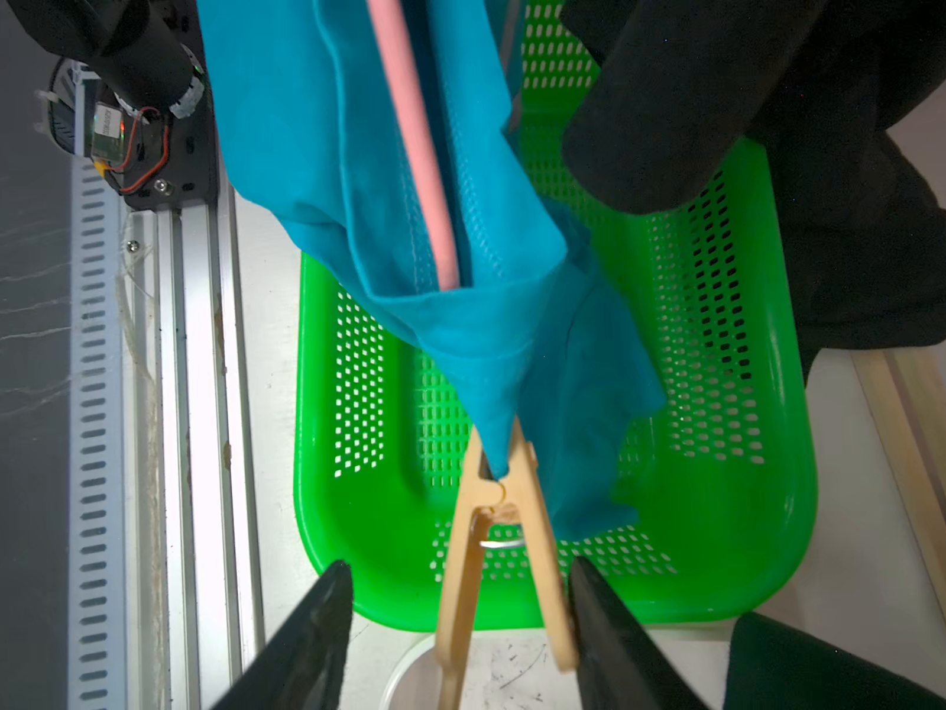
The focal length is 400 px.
Suppose the image were accidentally flipped top-to-bottom. On which side of centre would the green basket seen at (x=713, y=491) then be, left or right? Format: JSON -> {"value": "right"}
Would a gripper starting at the right edge of the image have more or less risk of hitting the green basket seen at (x=713, y=491) than one at the left edge? Format: JSON -> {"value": "more"}
